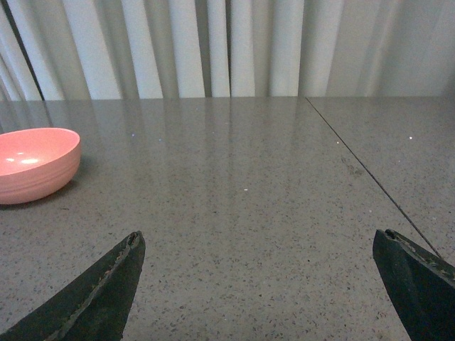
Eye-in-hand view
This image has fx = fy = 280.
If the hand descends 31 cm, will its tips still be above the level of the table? No
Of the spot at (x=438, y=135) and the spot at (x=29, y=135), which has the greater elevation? It's the spot at (x=29, y=135).
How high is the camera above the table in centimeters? The camera is at 19.8 cm.
